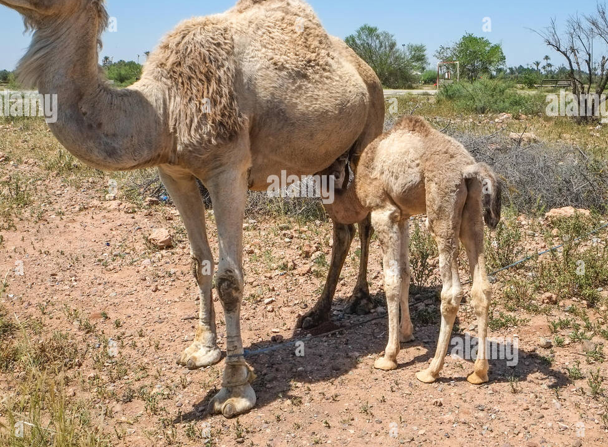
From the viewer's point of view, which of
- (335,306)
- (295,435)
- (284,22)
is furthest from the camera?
(335,306)

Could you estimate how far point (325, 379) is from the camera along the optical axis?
5.05m

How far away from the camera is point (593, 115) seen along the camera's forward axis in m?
19.3

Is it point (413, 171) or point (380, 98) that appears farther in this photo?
point (380, 98)

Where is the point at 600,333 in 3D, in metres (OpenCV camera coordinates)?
(2.54, 0.95, 5.34)

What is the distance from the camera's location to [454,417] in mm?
4272

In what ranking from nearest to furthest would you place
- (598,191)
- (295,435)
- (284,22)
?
1. (295,435)
2. (284,22)
3. (598,191)

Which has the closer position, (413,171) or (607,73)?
(413,171)

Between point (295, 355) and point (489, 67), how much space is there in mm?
41880

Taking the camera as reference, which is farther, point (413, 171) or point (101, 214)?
point (101, 214)

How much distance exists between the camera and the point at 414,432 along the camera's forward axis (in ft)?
13.5

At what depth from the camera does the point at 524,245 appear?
752 centimetres

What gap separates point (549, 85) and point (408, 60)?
1154cm

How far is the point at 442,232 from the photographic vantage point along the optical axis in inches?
177

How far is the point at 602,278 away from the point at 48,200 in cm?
776

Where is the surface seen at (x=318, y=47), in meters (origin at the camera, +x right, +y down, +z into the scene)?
(0.12, -1.51, 5.27)

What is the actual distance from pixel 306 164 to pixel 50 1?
235 cm

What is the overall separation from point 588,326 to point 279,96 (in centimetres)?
334

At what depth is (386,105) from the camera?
21813 millimetres

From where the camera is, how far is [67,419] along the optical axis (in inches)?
171

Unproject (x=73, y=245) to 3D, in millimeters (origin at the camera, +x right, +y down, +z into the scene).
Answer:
(-2994, 284, 8050)

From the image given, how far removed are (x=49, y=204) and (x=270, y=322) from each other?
4.91 m

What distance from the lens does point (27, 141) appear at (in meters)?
14.3
